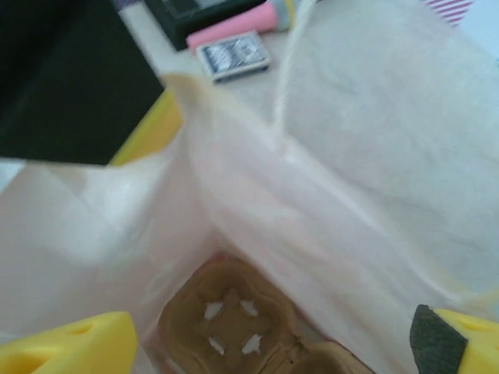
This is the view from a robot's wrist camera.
Seen from the wrist camera, should the robot steer its gripper right or left to retreat from the card deck?
right
After applying np.flipud to the image, which would appear lower, the brown cup carrier or the card deck?
the card deck
